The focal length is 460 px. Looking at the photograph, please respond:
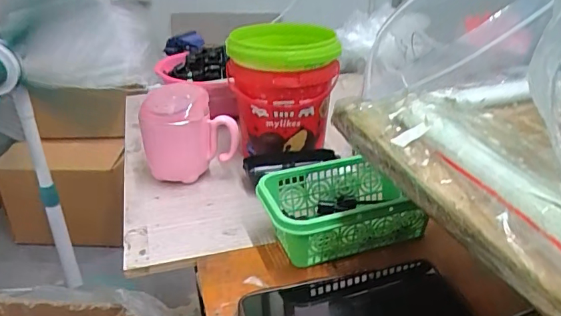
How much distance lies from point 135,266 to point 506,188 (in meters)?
0.321

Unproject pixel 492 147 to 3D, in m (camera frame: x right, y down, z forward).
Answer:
(0.126, -0.006, 0.276)

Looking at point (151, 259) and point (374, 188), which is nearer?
point (151, 259)

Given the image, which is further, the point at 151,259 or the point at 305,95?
the point at 305,95

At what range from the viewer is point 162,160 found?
61.2 centimetres

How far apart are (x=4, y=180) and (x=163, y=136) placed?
1.256 metres

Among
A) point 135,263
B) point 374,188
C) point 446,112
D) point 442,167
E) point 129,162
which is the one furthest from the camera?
point 129,162

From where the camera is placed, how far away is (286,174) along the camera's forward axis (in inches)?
17.53

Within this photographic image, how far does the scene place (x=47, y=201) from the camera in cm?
113.7

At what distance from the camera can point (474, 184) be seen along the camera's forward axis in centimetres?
25.2

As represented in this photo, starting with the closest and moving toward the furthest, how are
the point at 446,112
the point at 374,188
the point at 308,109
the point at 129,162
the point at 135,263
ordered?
the point at 446,112
the point at 135,263
the point at 374,188
the point at 308,109
the point at 129,162

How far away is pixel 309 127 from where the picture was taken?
0.557m

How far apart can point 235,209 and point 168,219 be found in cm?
7.0

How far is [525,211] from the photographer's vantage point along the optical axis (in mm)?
216

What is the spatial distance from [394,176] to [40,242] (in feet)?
5.384

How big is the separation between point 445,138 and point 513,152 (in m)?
0.039

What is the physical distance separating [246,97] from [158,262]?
21.8 cm

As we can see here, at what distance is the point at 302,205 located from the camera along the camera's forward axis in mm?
463

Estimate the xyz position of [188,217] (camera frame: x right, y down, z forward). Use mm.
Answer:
(-97, 62, 487)

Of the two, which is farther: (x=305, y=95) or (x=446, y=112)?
(x=305, y=95)

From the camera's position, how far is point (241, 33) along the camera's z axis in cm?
58.6

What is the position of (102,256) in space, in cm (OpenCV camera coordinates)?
(-61.3, 33.8, 159.4)

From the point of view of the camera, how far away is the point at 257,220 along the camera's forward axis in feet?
1.552
